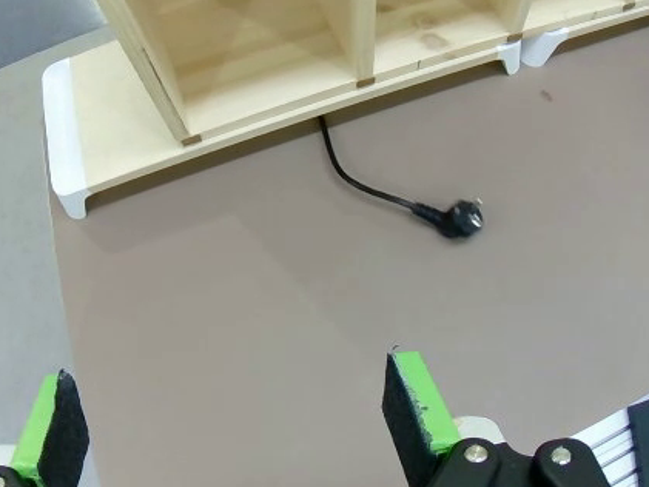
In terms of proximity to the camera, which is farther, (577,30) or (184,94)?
(577,30)

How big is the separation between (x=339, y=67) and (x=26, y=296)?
129.9 centimetres

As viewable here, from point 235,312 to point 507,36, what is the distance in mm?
421

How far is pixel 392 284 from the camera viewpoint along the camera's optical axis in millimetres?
560

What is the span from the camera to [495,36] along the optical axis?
57.0 centimetres

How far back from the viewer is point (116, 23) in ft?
1.233

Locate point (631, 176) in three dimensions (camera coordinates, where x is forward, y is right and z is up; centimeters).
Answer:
(58.6, 36.2, 7.3)

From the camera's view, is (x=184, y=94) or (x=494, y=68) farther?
(x=494, y=68)

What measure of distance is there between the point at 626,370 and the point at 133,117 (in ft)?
1.947

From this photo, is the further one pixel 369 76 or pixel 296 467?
pixel 369 76

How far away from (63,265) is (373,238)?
34.4 centimetres

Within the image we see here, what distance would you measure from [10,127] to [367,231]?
158.0 cm

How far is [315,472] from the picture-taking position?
503 mm

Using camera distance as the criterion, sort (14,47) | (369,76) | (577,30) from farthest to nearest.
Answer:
(14,47) → (577,30) → (369,76)

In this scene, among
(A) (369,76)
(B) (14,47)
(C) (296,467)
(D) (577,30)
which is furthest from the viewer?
(B) (14,47)

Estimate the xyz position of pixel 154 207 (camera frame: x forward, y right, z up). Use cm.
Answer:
(59.7, -18.7, 3.9)

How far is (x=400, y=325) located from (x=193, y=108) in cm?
30.5

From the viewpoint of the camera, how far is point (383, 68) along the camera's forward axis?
56.2 cm

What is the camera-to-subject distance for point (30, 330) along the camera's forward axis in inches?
56.21

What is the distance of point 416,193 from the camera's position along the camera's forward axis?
1.936 feet

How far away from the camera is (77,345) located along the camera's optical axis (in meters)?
0.550

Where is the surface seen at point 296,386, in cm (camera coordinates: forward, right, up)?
(53.2, -2.5, -13.9)

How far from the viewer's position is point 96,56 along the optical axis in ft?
1.989
